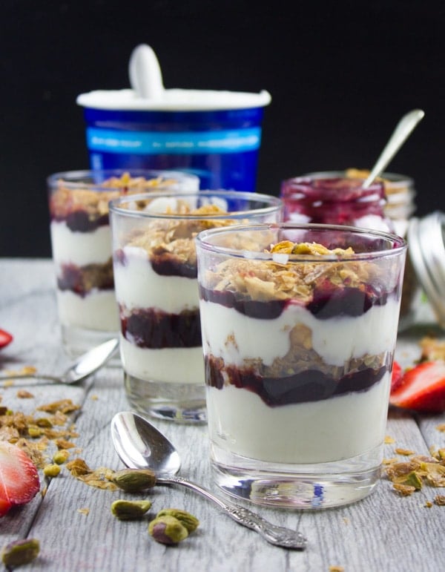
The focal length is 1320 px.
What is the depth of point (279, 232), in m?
0.564
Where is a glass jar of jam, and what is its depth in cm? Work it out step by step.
Pixel: (336, 202)
Endpoints: (281, 194), (383, 208)
Size in pixels = √((383 - 281)² + (208 - 194)²) = 103 px
Actual size ≈ 5.5 cm
Distance from the camera = focal length × actual size / size in pixels = 1320 × 5.5 / 103 = 70.5 cm
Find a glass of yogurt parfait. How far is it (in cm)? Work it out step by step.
Pixel: (299, 358)
Endpoints: (294, 505), (301, 225)
Size in pixels = √((301 - 294)² + (505 - 225)²) = 280 px
Actual size ≈ 11.1 cm
Distance from the camera = focal length × actual size / size in pixels = 1320 × 11.1 / 280 = 52.3 cm
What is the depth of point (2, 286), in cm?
87.2
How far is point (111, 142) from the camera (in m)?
0.756
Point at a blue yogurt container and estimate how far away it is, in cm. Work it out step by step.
Pixel: (178, 133)
Endpoints: (86, 125), (259, 141)
Size in pixels = √((259 - 86)² + (141 - 125)²) = 174 px
Actual size ≈ 9.9 cm
Distance from the camera = focal length × actual size / size in pixels = 1320 × 9.9 / 174 = 75.1 cm
